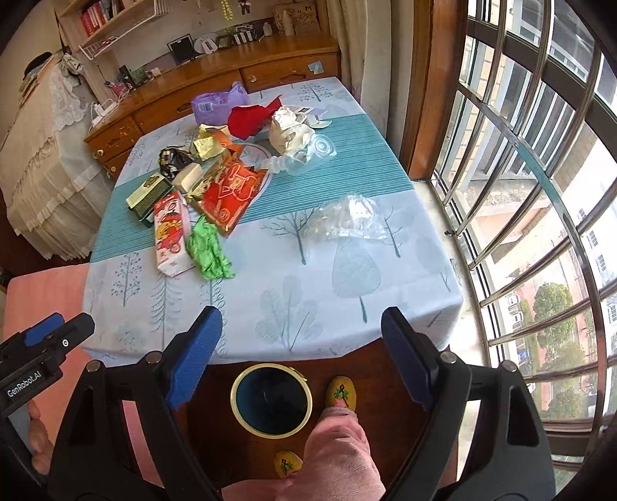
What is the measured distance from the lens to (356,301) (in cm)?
26.7

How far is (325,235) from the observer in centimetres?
31.6

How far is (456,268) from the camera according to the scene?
1.989 feet

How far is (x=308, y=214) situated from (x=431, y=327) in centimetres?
26.0

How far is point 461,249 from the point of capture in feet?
2.026

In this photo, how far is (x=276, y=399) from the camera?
2.436 feet

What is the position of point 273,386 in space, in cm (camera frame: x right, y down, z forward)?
(-10.5, 53.8, 76.6)

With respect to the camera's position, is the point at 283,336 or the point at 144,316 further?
the point at 144,316

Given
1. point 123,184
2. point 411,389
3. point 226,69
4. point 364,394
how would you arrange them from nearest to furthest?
point 411,389, point 123,184, point 226,69, point 364,394

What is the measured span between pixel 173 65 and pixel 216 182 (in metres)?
1.112

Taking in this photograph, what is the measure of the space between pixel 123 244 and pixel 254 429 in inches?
23.91

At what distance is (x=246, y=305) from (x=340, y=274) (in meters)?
0.124

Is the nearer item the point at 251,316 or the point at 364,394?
the point at 251,316

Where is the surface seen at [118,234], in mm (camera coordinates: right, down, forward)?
(-392, -16, 399)

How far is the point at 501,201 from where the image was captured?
98.8 cm

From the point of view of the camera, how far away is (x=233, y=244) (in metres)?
0.335

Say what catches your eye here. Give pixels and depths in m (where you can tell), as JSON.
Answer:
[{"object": "strawberry carton", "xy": [171, 235], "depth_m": 0.311}, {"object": "barred window", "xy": [540, 192]}, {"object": "red snack bag", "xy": [230, 192], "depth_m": 0.350}]

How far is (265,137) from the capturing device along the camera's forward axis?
0.453 meters
